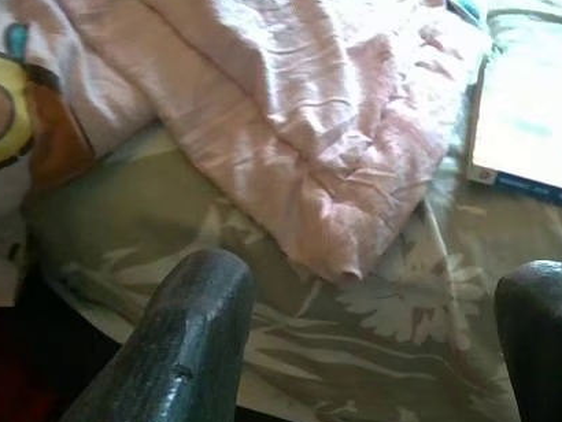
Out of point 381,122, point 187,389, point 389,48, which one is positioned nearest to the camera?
point 187,389

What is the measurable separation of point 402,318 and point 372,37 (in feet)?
0.720

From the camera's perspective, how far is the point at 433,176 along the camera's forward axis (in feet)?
1.243

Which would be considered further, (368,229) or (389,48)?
(389,48)

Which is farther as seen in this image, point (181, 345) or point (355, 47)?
point (355, 47)

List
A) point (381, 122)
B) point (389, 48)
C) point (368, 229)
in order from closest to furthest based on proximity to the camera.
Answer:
point (368, 229) → point (381, 122) → point (389, 48)

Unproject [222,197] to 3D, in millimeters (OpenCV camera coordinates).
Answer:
(-40, -8, 384)

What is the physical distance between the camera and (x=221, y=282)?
0.090 m

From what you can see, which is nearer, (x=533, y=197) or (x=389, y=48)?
(x=533, y=197)

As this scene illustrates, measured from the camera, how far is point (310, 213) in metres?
0.354

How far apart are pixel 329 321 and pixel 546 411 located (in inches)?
12.94

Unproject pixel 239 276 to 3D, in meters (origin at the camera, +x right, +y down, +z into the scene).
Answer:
(-0.007, 0.012, 0.098)

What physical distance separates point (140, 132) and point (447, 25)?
0.903 feet

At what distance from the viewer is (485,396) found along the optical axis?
0.401 metres

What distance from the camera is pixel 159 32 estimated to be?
1.328 ft

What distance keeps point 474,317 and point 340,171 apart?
0.134m

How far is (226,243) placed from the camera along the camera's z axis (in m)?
0.388

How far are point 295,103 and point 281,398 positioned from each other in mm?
256

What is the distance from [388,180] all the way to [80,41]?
217mm

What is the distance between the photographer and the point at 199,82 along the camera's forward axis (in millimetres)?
390

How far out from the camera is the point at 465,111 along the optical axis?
1.358 ft

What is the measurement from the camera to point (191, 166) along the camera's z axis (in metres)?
0.388

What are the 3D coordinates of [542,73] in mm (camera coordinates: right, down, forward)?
(221, -117, 459)
